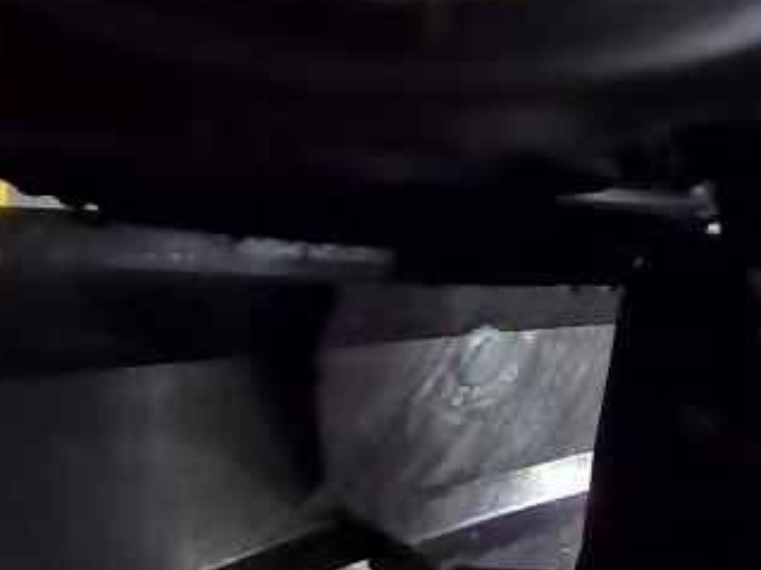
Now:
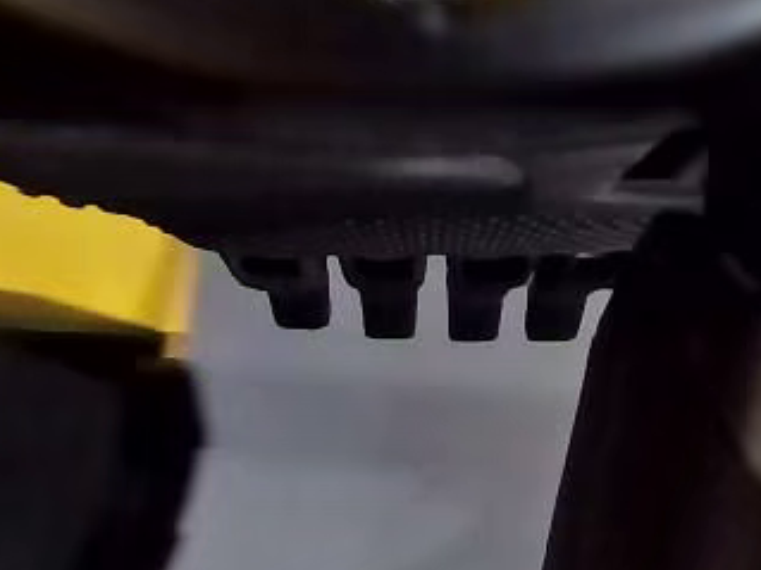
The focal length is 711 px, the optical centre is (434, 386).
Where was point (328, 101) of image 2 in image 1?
on the gripper
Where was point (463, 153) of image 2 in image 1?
on the gripper
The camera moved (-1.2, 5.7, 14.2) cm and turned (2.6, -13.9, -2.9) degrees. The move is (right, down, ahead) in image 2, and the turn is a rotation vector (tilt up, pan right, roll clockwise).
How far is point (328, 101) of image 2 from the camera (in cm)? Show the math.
Match in image 1: it moves with the camera, so can't triangulate
Depth by eye ≈ 4.8 cm
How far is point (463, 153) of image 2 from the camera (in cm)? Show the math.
Match in image 1: it moves with the camera, so can't triangulate
Depth by eye ≈ 5.4 cm
